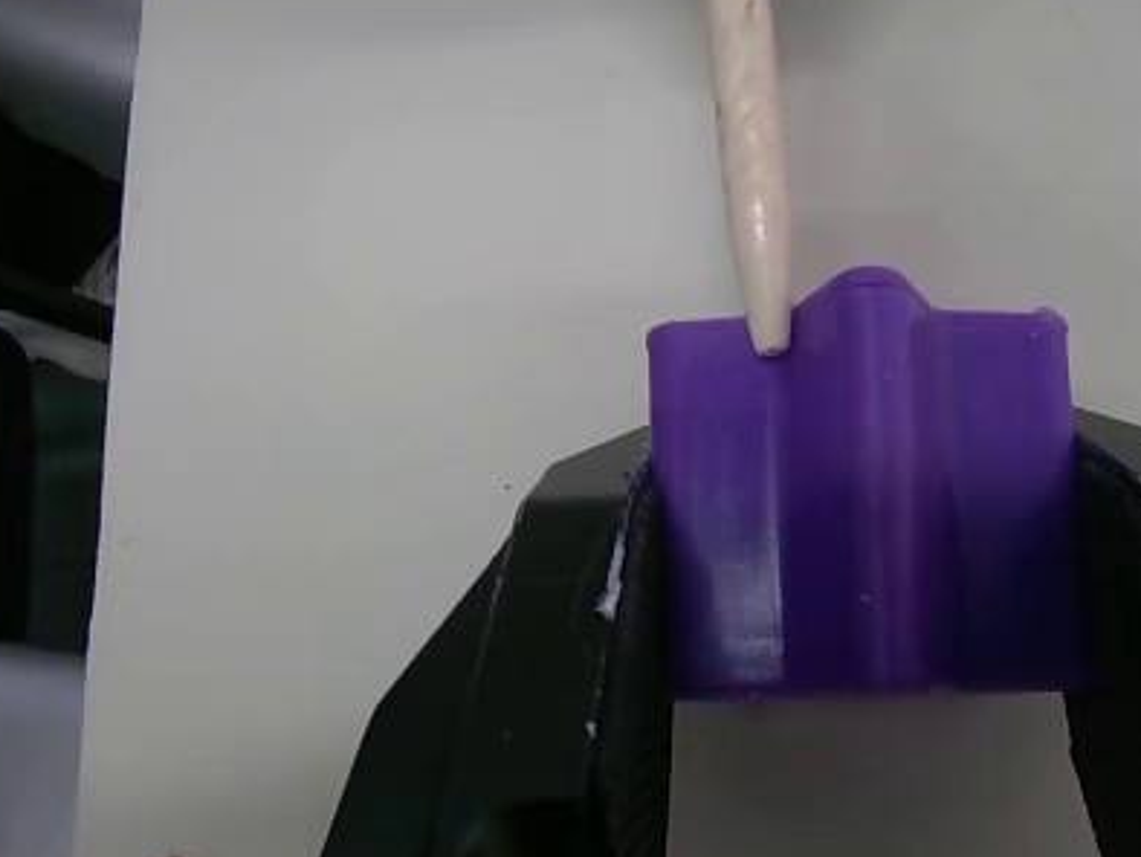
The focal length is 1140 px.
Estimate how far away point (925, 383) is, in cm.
8.2
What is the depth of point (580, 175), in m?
0.115
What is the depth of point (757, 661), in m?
0.079
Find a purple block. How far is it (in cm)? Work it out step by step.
Location: (870, 482)
Opposite edges: (858, 270), (871, 690)
Apparent size = sqrt((871 - 858)^2 + (690 - 270)^2) = 420 px
Physical size: about 2.9 cm
Distance from the camera = focal length * physical size / apparent size = 1140 * 2.9 / 420 = 7.9 cm
